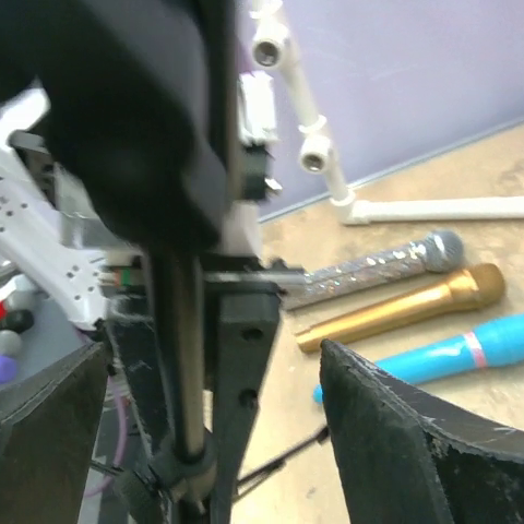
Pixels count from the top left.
the blue microphone at pixel [512, 338] less than 30 cm from the end effector fingertips no
Give the along-axis distance from the fingertip plane to the gold microphone at pixel [469, 289]. 24.4 cm
is the gripper right of the gold microphone at pixel [469, 289] no
